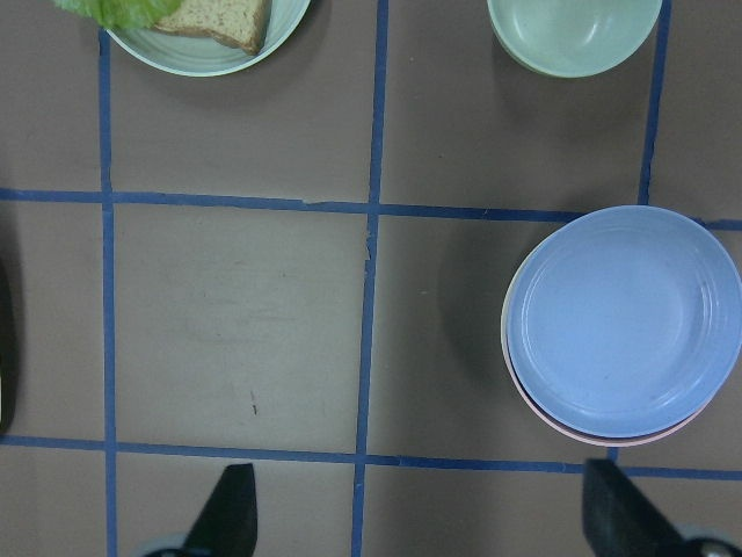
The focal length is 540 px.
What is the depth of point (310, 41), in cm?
47.0
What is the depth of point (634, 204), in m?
0.488
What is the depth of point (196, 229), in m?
0.493
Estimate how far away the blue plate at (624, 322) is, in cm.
47.9
